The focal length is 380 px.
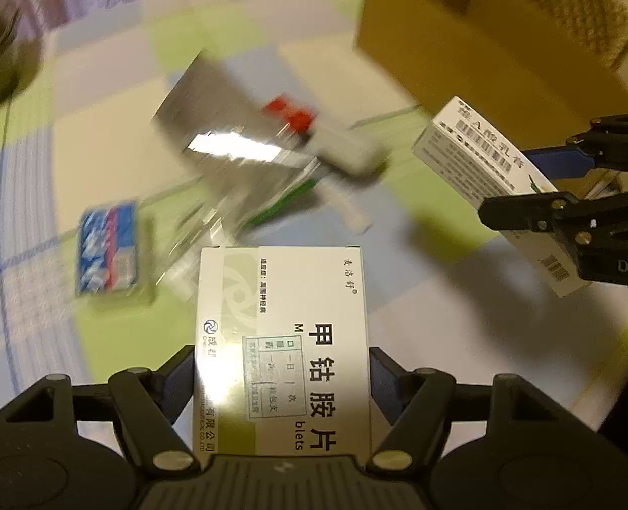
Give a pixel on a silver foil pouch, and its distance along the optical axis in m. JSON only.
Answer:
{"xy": [230, 143], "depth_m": 0.304}

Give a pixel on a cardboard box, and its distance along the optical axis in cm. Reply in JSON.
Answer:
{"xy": [481, 43], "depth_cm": 28.9}

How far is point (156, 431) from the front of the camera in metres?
0.07

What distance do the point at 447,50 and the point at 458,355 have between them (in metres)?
0.29

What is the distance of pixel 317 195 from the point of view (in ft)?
1.10

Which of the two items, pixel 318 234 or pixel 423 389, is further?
pixel 318 234

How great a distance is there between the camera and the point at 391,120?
1.292 feet

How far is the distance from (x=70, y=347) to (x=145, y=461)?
0.25 meters

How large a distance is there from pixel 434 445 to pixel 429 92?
15.88 inches

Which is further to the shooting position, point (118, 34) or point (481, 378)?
point (118, 34)

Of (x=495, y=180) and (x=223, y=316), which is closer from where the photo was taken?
(x=223, y=316)

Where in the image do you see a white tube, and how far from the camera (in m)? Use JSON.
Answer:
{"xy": [346, 153], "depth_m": 0.330}

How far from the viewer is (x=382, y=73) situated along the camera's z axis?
17.27 inches

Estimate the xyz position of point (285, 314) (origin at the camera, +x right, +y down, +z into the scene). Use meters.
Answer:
(-0.011, 0.023, 0.146)

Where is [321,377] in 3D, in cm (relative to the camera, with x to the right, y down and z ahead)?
(0.3, 4.5, 13.6)

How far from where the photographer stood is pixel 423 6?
328mm

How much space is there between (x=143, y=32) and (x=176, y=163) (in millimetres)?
300

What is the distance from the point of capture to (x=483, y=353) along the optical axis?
10.76 inches

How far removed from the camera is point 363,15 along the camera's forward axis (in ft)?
1.36

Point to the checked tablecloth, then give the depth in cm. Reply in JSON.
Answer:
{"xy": [39, 244], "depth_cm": 29.0}

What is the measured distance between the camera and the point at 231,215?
321 mm
